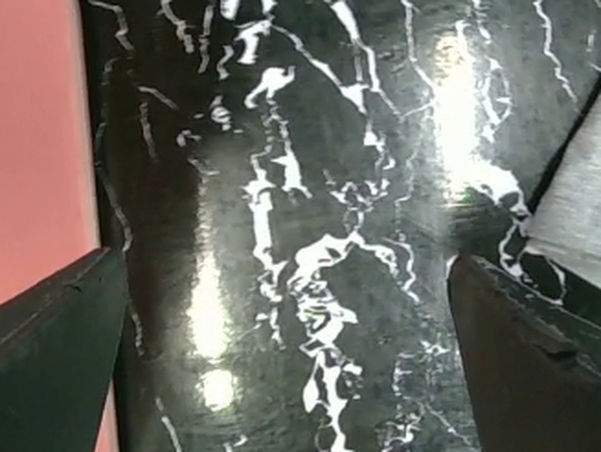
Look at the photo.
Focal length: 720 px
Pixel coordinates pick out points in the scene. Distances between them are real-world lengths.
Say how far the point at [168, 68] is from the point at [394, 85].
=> 9.4 cm
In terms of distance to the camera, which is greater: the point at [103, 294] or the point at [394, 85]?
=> The point at [394, 85]
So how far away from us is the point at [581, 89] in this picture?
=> 30.1 cm
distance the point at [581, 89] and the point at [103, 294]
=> 23.7 cm
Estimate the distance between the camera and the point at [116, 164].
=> 30.2 cm
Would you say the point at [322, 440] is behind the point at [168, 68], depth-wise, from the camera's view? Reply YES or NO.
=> YES
